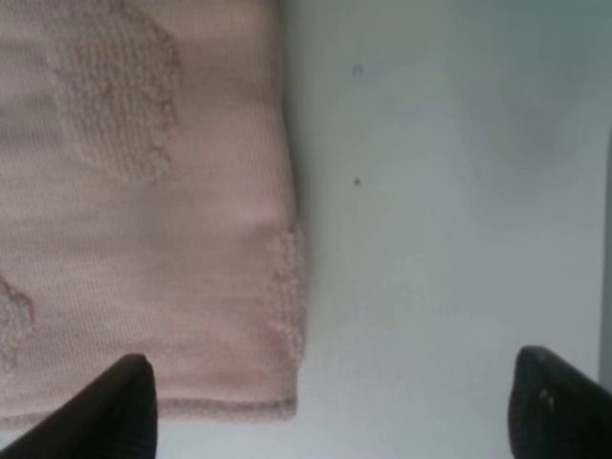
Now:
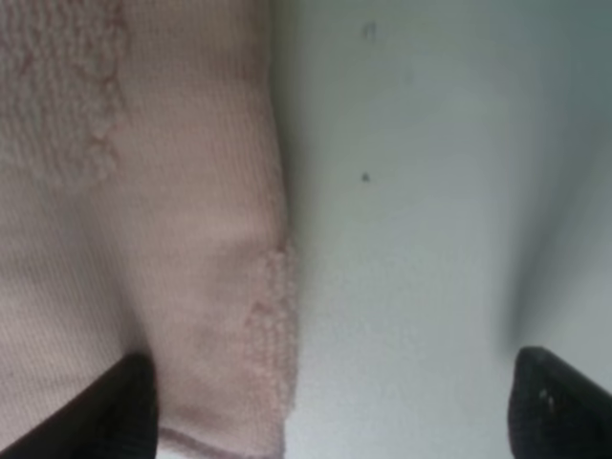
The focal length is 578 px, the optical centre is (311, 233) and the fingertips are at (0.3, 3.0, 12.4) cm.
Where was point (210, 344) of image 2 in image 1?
[239, 310]
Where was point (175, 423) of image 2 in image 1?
[203, 390]
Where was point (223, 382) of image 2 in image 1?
[251, 341]
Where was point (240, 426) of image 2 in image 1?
[268, 375]
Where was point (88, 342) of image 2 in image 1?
[137, 312]
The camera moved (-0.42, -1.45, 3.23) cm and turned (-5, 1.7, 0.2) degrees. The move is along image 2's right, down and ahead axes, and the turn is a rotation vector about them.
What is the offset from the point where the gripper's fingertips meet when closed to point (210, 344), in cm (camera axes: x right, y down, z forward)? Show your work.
Same point in image 1: (239, 310)
Lens distortion: small
Without the rotation = (239, 310) rotated by (5, -1.7, -0.2) degrees = (222, 260)
Shift in y = 260 - 344 = -84 px
Pixels from centre = 260 - 233 = 27 px
Depth = (focal length × move down - pixels from centre × move ahead) / shift = (578 × (-1.45) - 27 × 3.23) / (-84) = (-838.1 - 87.21) / (-84) = -925.31 / (-84) = 11.0 cm
Right of the camera = (x - centre x) × depth / focal length = (210 - 311) × 11.0 / 578 = -1.9 cm
Down from the camera = (y - centre y) × depth / focal length = (344 - 233) × 11.0 / 578 = 2.1 cm
From the fingertips = (right, down, depth) - fingertips = (-1.9, 2.1, 11.0) - (0.3, 3.0, 12.4) = (-2.2, -0.9, -1.4) cm
Between the fingers? maybe
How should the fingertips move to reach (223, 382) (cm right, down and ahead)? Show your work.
Same point in image 1: (251, 341)
Lens distortion: small
Without the rotation = (251, 341) rotated by (5, -1.7, -0.2) degrees = (235, 290)
Shift in y = 290 - 382 = -92 px
Pixels from centre = 290 - 233 = 57 px
Depth = (focal length × move down - pixels from centre × move ahead) / shift = (578 × (-1.45) - 57 × 3.23) / (-92) = (-838.1 - 184.11) / (-92) = -1022.21 / (-92) = 11.1 cm
Right of the camera = (x - centre x) × depth / focal length = (223 - 311) × 11.1 / 578 = -1.7 cm
Down from the camera = (y - centre y) × depth / focal length = (382 - 233) × 11.1 / 578 = 2.9 cm
From the fingertips = (right, down, depth) - fingertips = (-1.7, 2.9, 11.1) - (0.3, 3.0, 12.4) = (-2.0, -0.1, -1.3) cm
Between the fingers? maybe
